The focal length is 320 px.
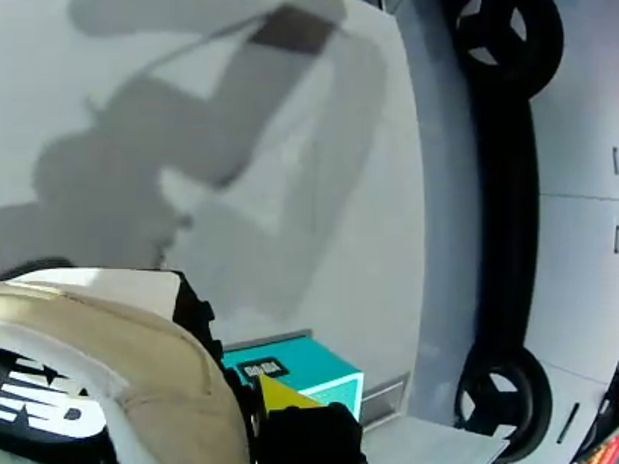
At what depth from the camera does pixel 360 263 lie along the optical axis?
0.539m

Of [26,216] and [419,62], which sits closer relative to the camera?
[26,216]

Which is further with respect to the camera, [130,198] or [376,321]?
[376,321]

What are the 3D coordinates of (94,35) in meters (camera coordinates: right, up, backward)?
(-0.273, 0.284, -0.305)

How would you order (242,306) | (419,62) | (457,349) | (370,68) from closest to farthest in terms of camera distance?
(242,306), (370,68), (419,62), (457,349)

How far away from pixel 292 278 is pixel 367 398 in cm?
32.0

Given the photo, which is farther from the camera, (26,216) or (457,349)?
(457,349)

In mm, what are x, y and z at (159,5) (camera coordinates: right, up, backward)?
(-196, 344, -347)

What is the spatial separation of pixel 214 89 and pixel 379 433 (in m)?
0.691

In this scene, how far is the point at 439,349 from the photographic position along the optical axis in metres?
1.691

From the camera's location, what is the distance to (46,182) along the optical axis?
292 millimetres

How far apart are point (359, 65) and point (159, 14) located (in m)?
0.348

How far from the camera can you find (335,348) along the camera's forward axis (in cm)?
52.4

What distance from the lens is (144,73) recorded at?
1.143ft

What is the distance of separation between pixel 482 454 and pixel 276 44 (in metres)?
0.740

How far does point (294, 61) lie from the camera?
46.1 cm

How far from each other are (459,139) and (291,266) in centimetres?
167.6

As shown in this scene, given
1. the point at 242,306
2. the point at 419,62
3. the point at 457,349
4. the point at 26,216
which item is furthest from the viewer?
the point at 457,349

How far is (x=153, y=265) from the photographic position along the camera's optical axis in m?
0.370

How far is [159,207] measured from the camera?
1.218 feet

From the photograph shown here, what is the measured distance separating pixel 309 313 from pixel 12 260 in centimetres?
43.9

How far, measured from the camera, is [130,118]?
0.345 m

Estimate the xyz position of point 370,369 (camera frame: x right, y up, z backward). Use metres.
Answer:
(0.126, -0.260, -0.573)
